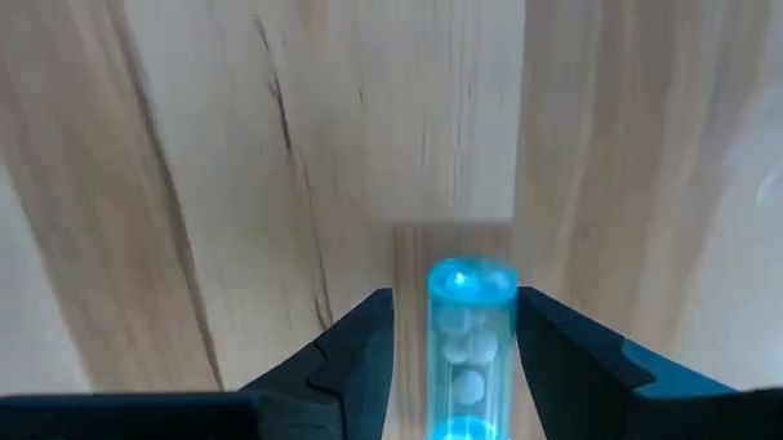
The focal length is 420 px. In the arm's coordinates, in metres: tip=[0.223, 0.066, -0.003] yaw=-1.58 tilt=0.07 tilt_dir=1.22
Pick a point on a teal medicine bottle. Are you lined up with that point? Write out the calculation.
Teal medicine bottle: at (471, 356)
Going straight down, the gripper lands at: (461, 304)
Gap right in the picture ≈ 0.003 m
Gap up in the picture ≈ -0.015 m
Picture right, in the arm's axes = (cos(yaw), sin(yaw)) = (cos(-1.58), sin(-1.58)) = (-0.009, -1.000)
Picture up, in the arm's axes = (-sin(yaw), cos(yaw)) = (1.000, -0.009)
Move = gap right × picture right + gap up × picture up = 0.003 × (-0.009, -1.000) + (-0.015) × (1.000, -0.009) = (-0.015, -0.003) m
Target = tip + move = (0.223, 0.066) + (-0.015, -0.003) = (0.208, 0.063) m
Length of the move = √((-0.015)² + (-0.003)²) = 0.015 m
Lined up (within 0.02 m)? 0.015 < 0.02, so yes
